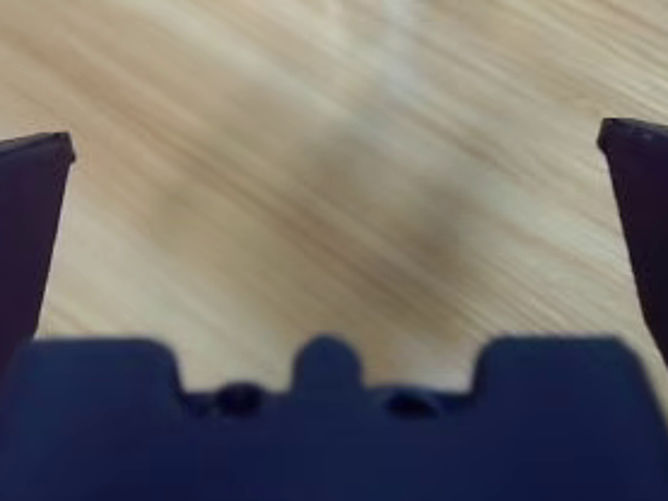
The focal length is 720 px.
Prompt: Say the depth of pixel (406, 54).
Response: Approximately 28.6 cm.

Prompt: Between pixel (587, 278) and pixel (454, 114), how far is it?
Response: That's roughly 8.0 cm.

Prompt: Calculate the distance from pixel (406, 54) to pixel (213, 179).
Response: Looks like 9.3 cm.

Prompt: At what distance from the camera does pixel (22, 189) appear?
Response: About 10.5 cm from the camera.

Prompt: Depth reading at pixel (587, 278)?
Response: Somewhere near 26.9 cm.

